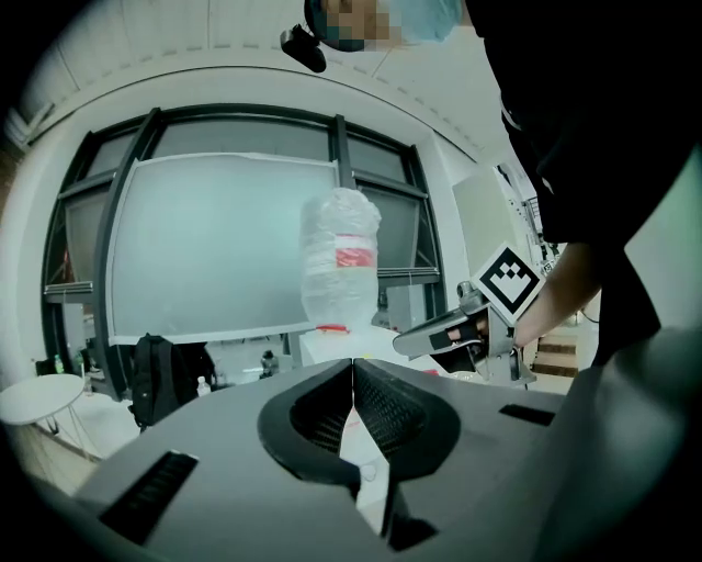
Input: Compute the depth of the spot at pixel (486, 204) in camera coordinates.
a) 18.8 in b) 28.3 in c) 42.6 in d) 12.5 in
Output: c) 42.6 in
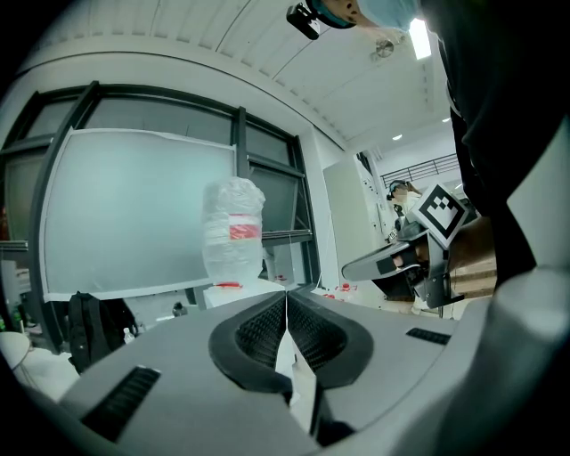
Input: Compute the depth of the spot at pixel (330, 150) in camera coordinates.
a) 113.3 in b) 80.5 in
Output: b) 80.5 in
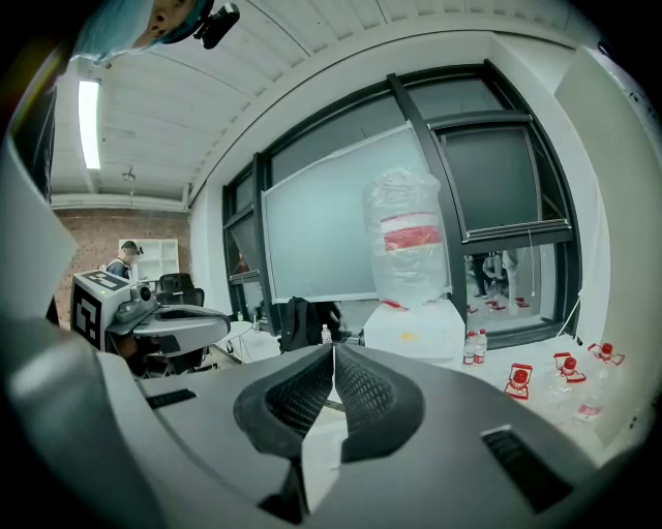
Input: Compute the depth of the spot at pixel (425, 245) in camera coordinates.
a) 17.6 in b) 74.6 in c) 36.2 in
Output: a) 17.6 in
